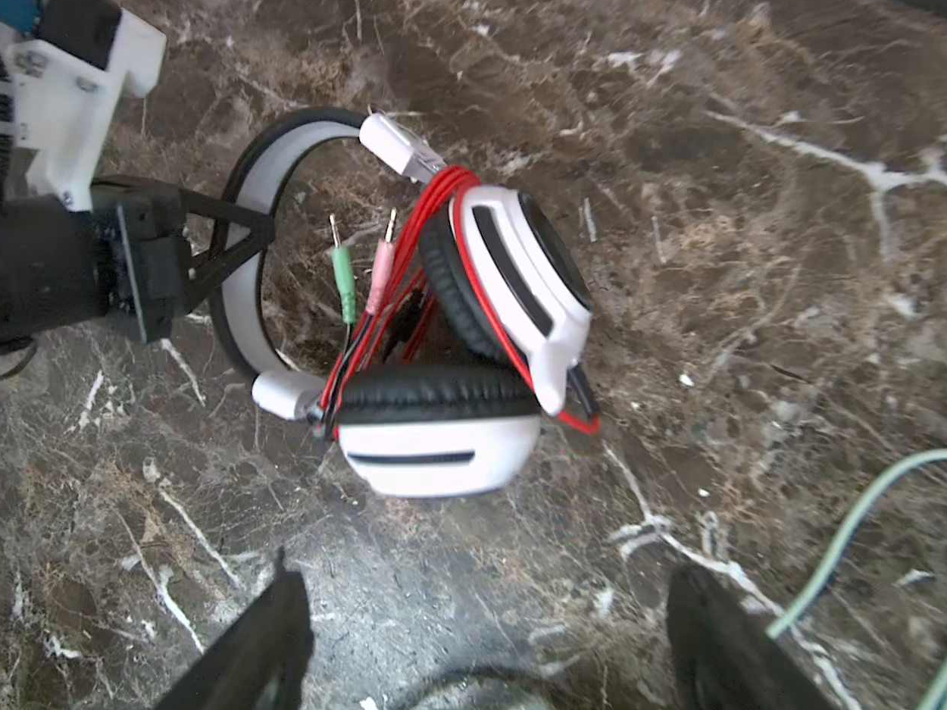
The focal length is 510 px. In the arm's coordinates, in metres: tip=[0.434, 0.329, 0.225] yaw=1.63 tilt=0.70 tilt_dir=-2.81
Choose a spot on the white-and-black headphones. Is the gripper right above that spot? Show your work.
White-and-black headphones: pixel (435, 428)
Where the gripper would land: (565, 473)
Offset right in the image ≈ -0.044 m
Offset up in the image ≈ 0.026 m
Image right, in the arm's axes = (cos(yaw), sin(yaw)) = (cos(1.63), sin(1.63)) = (-0.059, 0.998)
Image up, in the arm's axes = (-sin(yaw), cos(yaw)) = (-0.998, -0.059)
Move = offset right * image right + offset up * image up = -0.044 * (-0.059, 0.998) + 0.026 * (-0.998, -0.059) = (-0.023, -0.045) m
Target = tip + move = (0.434, 0.329) + (-0.023, -0.045) = (0.411, 0.284) m
Length of the move = sqrt((-0.023)^2 + (-0.045)^2) = 0.051 m
Lined up (within 0.02 m)? 0.051 >= 0.02, so no
